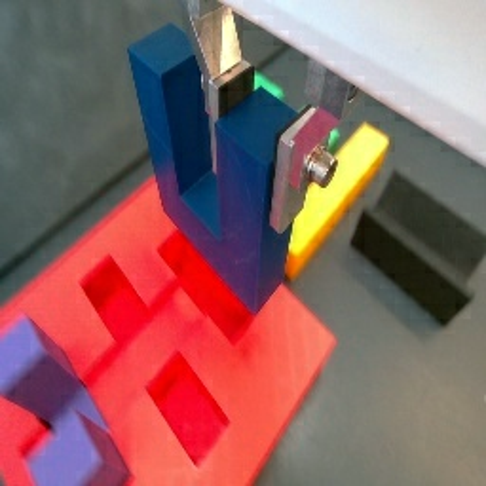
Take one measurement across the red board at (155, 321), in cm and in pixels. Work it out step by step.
Actual span ≈ 22.6 cm
Edge pixels: (84, 240), (269, 451)
Span in pixels = √((269 − 84)² + (451 − 240)²) = 281 px
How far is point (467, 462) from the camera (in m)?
0.258
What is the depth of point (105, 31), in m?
0.386
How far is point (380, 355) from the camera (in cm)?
30.0
